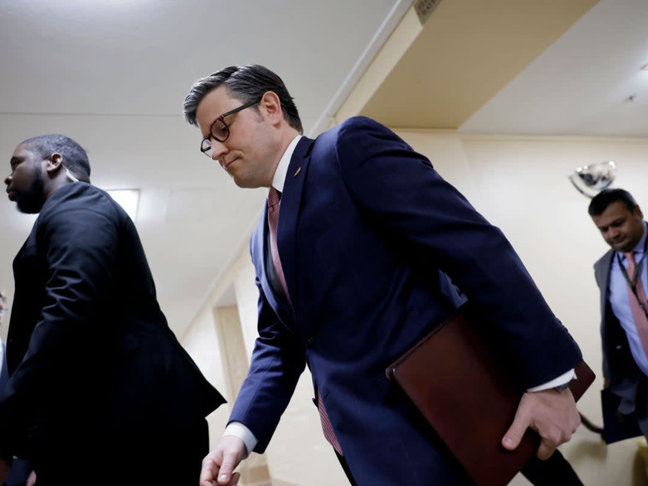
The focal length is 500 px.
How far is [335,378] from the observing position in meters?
0.96

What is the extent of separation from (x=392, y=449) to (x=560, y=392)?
11.8 inches

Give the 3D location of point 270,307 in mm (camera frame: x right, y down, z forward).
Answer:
(-140, 168, 1320)

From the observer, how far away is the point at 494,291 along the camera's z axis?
2.79 ft

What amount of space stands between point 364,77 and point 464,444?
277 centimetres

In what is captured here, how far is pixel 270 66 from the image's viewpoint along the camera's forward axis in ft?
9.85

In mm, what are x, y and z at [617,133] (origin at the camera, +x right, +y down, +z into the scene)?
(2751, -1028, 4737)

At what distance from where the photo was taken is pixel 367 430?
90 centimetres

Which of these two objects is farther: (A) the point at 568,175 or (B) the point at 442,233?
(A) the point at 568,175

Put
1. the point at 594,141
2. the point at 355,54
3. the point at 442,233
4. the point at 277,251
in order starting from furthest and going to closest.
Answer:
the point at 594,141
the point at 355,54
the point at 277,251
the point at 442,233

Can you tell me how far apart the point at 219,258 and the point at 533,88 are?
3.90 meters

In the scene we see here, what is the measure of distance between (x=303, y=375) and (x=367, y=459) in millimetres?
3656

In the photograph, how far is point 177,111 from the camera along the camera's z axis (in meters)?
3.21

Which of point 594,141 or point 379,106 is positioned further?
point 594,141

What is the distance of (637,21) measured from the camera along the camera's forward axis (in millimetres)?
3156

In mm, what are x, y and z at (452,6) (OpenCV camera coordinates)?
(616, -1134, 2426)

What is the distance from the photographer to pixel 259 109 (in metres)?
1.27

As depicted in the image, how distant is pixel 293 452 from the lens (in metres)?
4.99

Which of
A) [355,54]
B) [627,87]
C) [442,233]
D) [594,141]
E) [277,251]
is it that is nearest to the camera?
[442,233]

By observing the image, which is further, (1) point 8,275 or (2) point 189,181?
(1) point 8,275

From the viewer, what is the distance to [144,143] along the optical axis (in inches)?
139

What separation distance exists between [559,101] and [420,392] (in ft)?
12.6

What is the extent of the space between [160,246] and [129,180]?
1.53 meters
